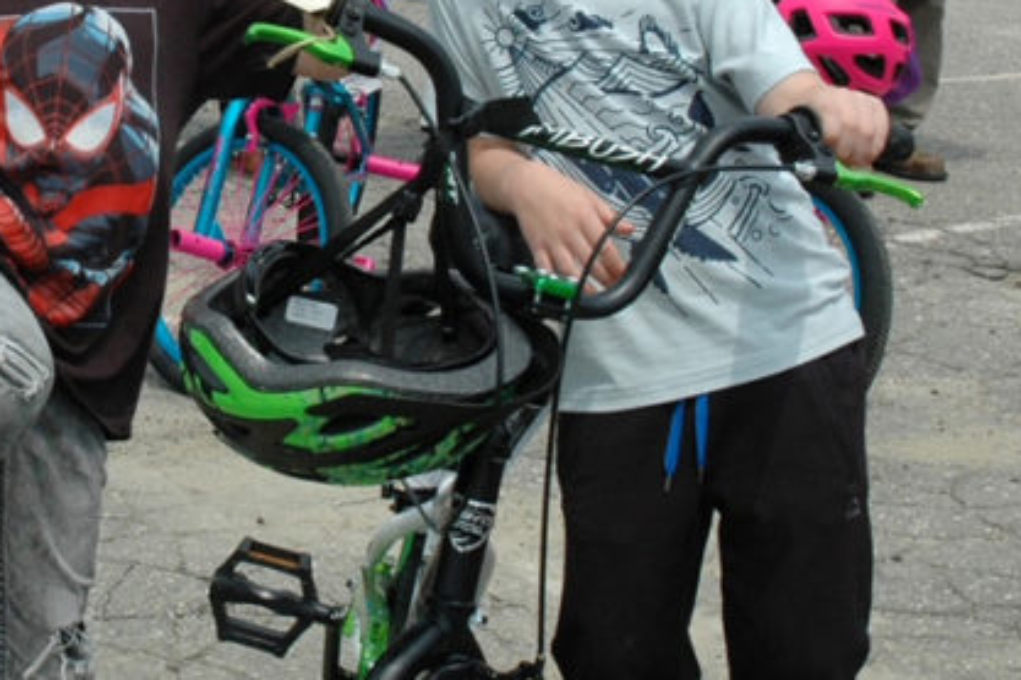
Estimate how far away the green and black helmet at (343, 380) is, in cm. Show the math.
Endpoints: (180, 320), (546, 394)
True size ≈ 39.1 cm
Apparent size = √((546 - 180)² + (394 - 320)²) = 373 px
Focal length ≈ 2180 px
Depth = focal length · true size / apparent size = 2180 · 39.1 / 373 = 228.5 cm
